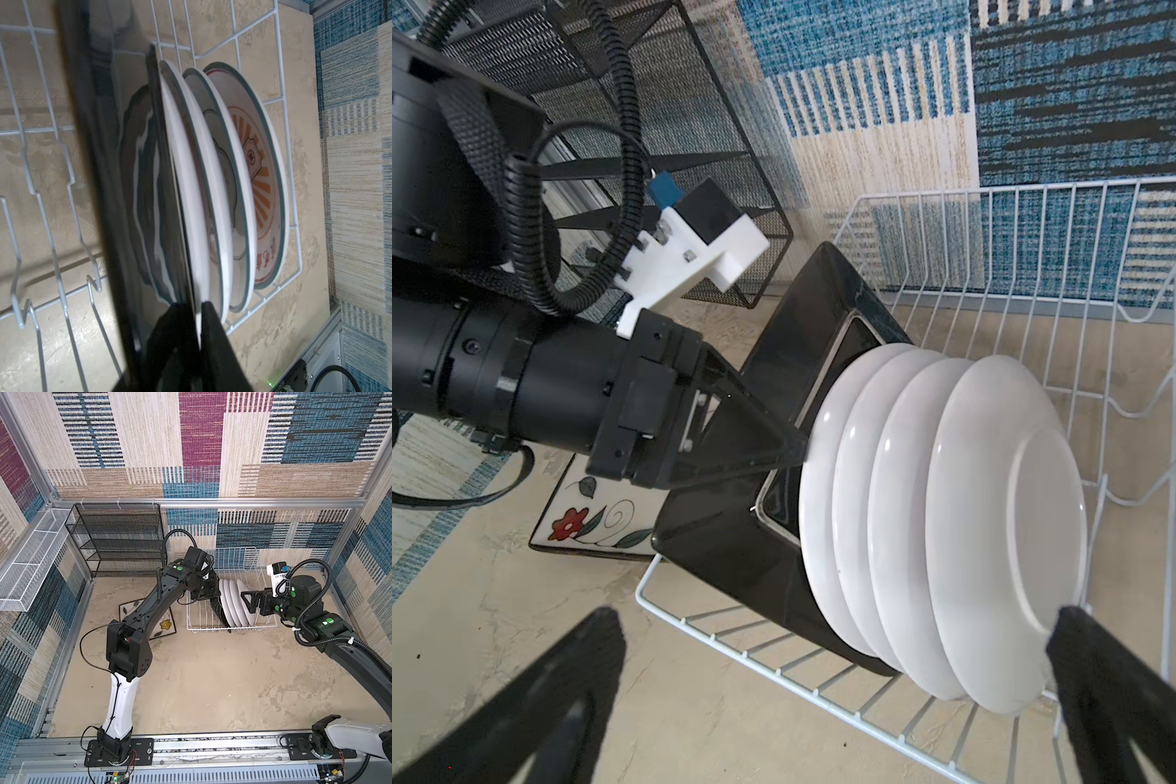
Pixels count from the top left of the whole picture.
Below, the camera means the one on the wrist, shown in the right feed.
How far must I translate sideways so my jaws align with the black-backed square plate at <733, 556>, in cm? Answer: 5.7 centimetres left
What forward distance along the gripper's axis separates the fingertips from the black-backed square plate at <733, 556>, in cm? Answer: 10.9 centimetres
